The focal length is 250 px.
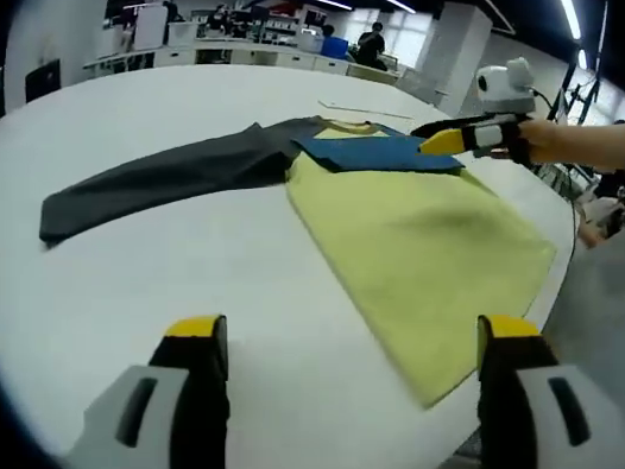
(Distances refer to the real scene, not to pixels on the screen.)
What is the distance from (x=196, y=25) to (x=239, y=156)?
7.392 ft

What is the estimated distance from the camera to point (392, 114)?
614 mm

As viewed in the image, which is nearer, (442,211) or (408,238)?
(408,238)

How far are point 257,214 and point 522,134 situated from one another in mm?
317

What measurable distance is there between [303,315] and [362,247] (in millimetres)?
85

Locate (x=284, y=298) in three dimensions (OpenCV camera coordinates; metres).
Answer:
(-0.020, 0.044, 0.168)

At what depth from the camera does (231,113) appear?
40.5cm

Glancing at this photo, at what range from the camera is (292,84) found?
65.4 centimetres

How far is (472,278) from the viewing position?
0.672ft

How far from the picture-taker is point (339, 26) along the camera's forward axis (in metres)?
4.911

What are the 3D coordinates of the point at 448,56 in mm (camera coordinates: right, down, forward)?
(2193, -3002, 2953)

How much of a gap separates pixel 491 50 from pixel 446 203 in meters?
5.483

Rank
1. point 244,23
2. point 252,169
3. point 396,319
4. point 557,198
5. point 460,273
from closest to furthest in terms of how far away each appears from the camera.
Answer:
point 396,319
point 460,273
point 252,169
point 557,198
point 244,23

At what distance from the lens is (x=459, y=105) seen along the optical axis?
3.555 meters

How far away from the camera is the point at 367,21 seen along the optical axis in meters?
4.672

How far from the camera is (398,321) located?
0.164 meters
